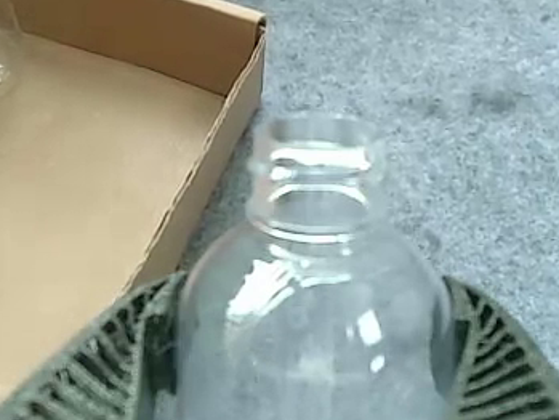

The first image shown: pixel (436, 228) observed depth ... 0.255 meters
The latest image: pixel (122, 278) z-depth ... 0.238 meters
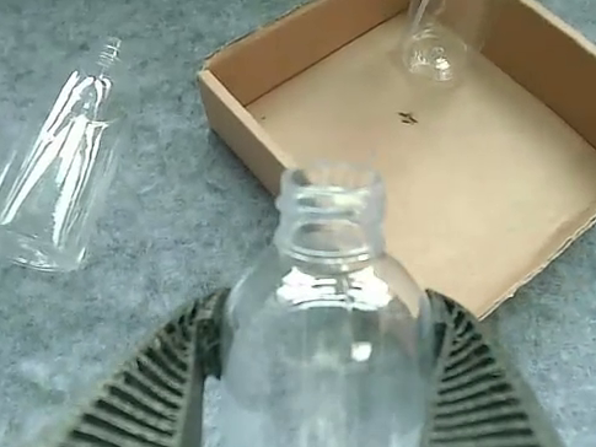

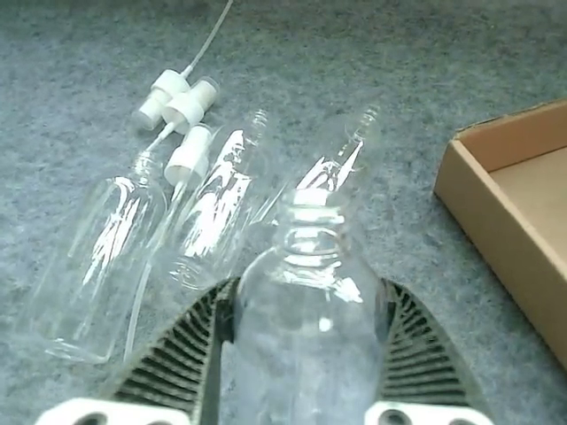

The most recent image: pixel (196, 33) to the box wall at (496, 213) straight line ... 0.279 meters
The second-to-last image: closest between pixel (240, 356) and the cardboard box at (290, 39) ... Pixel (240, 356)
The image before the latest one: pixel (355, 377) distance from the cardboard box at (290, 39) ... 0.195 meters
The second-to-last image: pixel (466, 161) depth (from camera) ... 0.270 meters
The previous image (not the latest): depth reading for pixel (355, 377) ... 0.111 meters
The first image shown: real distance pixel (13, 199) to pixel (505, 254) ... 0.172 meters
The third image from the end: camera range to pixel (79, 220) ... 0.250 meters
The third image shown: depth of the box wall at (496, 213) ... 0.183 meters
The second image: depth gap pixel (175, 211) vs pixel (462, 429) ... 0.166 meters
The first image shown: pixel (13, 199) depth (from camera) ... 0.253 meters
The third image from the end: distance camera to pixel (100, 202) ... 0.254 meters
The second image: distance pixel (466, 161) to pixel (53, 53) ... 0.220 meters
